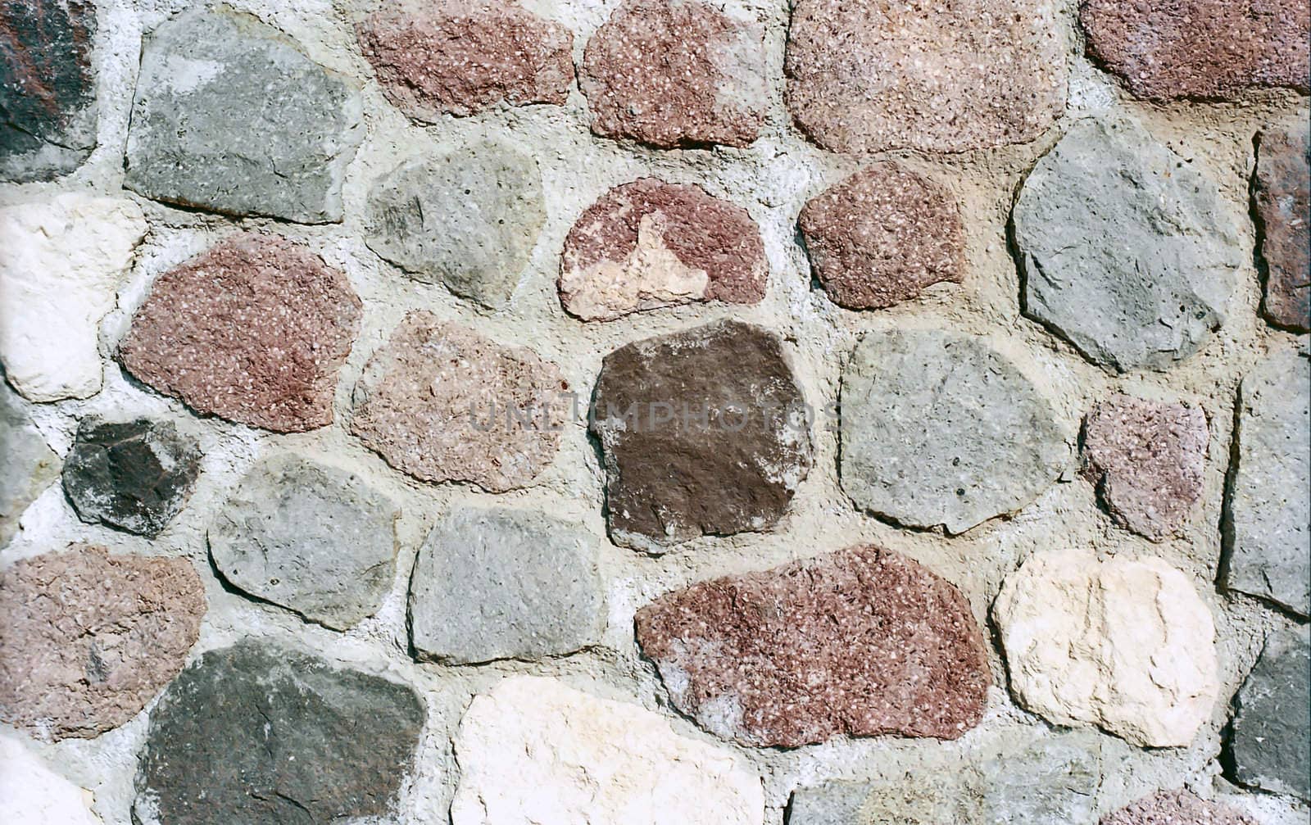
What's the spatial distance between the reddish brown stone seen at x=823, y=650 and the gray stone seen at x=1125, y=247? Answer in metres.

~0.43 metres.

Say the depth of the gray stone seen at x=1125, y=247. Answer in metres.

~1.21 metres.

Distance from camera to the reddish brown stone seen at x=823, y=650: does it exceed 1.7 metres?

No.

Depth estimate for pixel x=365, y=197, please. Answer in metres.

~1.22 metres.

